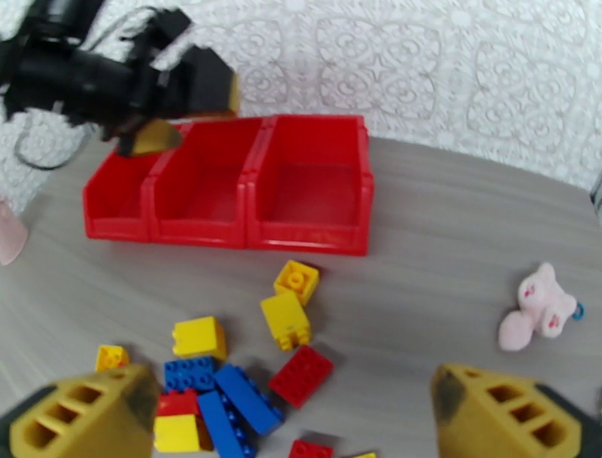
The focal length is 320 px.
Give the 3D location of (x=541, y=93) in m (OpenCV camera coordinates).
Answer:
(0.372, -0.210, 0.322)

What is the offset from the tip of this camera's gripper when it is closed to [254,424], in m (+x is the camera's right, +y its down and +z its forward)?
(-0.035, 0.096, 0.111)

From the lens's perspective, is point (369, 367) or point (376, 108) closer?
point (369, 367)

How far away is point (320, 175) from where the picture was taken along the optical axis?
418mm

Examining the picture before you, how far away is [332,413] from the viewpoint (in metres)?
0.229

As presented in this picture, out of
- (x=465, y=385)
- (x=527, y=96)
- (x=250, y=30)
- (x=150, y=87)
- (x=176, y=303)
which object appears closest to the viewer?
(x=465, y=385)

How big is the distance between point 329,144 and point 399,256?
17.5 cm

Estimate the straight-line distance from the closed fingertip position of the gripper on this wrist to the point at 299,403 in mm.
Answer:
156

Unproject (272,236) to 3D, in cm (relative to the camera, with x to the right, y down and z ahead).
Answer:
(-2.6, 0.6, 31.7)

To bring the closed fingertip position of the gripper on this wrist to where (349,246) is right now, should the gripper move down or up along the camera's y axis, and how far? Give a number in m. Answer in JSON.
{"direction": "up", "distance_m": 0.033}

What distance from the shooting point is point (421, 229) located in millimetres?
348

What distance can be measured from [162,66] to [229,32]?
17.7cm

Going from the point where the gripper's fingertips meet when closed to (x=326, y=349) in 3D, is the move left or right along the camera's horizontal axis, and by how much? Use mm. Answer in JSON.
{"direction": "right", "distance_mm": 23}

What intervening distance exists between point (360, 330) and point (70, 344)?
0.335 metres

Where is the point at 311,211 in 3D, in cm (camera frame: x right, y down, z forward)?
(1.7, -2.4, 37.7)

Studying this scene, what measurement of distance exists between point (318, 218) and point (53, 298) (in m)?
0.384

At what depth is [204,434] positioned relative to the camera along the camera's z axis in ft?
0.679

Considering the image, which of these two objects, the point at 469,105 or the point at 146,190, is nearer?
the point at 146,190

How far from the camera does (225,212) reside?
386 millimetres

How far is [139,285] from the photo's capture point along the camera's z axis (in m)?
0.333

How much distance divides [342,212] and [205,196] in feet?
0.598

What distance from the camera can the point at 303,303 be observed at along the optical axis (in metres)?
0.294

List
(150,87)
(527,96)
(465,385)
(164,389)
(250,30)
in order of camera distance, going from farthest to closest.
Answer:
1. (250,30)
2. (527,96)
3. (164,389)
4. (150,87)
5. (465,385)

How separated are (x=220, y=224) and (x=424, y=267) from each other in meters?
0.218

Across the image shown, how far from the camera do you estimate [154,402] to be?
87 millimetres

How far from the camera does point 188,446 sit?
18.8cm

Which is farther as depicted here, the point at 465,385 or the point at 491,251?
the point at 491,251
